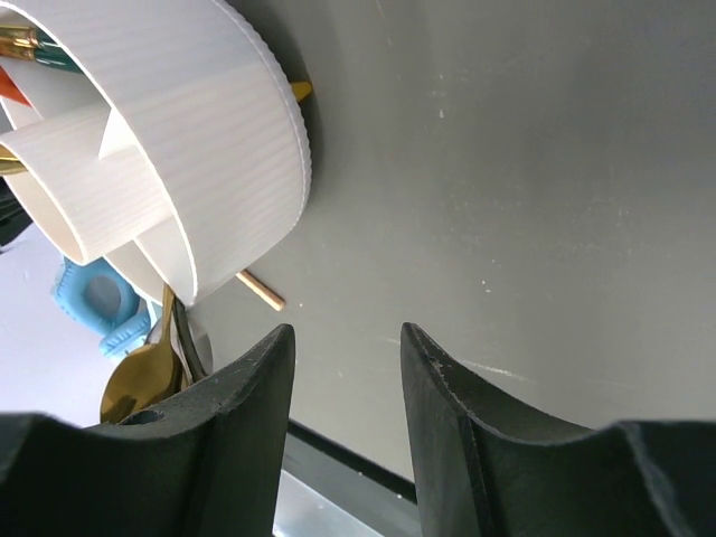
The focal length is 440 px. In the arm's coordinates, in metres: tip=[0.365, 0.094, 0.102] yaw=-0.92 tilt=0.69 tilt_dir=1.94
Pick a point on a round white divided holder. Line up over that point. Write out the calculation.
Round white divided holder: pixel (182, 69)
Where the gripper would land: (466, 221)
Gap right in the picture ≈ -0.097 m
Gap up in the picture ≈ 0.063 m
Picture right, in the arm's axes = (cos(yaw), sin(yaw)) = (cos(-0.92), sin(-0.92)) = (0.606, -0.796)
Picture up, in the arm's axes = (-sin(yaw), cos(yaw)) = (0.796, 0.606)
Move = gap right × picture right + gap up × picture up = -0.097 × (0.606, -0.796) + 0.063 × (0.796, 0.606) = (-0.009, 0.115) m
Target = tip + move = (0.365, 0.094) + (-0.009, 0.115) = (0.356, 0.209) m
Distance to move = √((-0.009)² + 0.115²) = 0.115 m
Lined up to begin with (within 0.02 m)? 0.115 ≥ 0.02, so no
